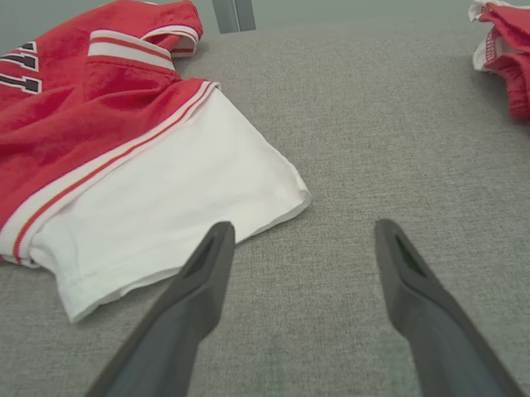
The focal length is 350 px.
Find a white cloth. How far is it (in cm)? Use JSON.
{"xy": [209, 176], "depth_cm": 19.3}
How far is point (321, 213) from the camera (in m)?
0.18
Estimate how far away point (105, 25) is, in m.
0.30
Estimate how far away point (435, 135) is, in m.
0.21
